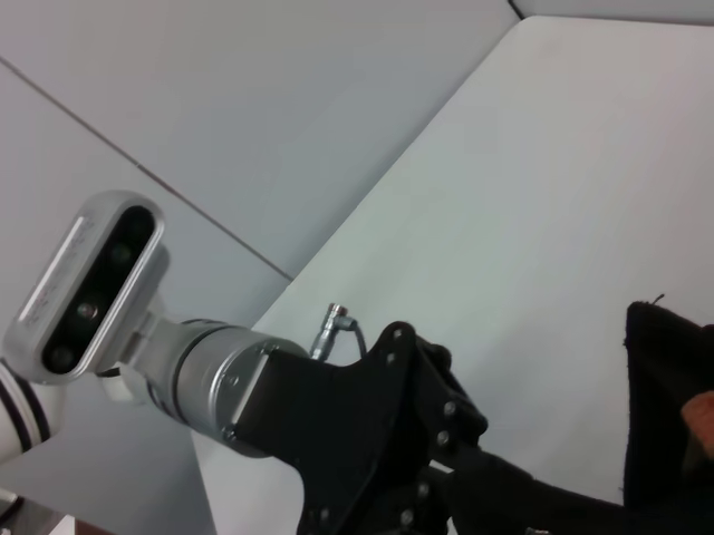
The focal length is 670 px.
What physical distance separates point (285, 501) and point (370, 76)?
0.451 meters

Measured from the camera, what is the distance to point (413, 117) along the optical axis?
78.7 cm

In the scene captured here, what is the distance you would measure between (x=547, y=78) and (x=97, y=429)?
63.0 cm

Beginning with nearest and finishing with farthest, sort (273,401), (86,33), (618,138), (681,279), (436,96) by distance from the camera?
(273,401), (681,279), (618,138), (86,33), (436,96)

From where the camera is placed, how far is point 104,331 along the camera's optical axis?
25.6 centimetres

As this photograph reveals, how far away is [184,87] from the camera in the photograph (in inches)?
26.81

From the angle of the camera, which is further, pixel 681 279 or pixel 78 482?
pixel 78 482

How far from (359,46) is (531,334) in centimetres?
39.9

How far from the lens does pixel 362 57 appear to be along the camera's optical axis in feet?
2.413

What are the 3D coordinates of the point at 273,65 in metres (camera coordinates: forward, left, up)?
(0.705, 0.094, 0.212)

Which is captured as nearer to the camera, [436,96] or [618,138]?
[618,138]

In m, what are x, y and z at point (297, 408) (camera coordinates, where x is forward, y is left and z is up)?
(0.209, 0.021, -0.043)

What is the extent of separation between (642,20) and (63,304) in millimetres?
569

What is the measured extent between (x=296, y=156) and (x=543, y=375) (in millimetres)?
406

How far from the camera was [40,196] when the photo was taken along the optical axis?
67.1cm

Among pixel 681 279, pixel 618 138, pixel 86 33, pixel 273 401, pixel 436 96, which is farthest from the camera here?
pixel 436 96

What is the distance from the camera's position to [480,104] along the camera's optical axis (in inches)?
28.61

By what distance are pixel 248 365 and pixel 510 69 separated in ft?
1.925

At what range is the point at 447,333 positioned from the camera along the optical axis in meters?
0.550

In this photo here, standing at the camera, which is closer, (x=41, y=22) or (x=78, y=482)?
(x=41, y=22)

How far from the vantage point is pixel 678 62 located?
1.798 ft

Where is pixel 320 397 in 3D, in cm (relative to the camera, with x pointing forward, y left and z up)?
(20.4, 1.3, -3.9)

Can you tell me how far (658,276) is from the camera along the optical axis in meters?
0.439
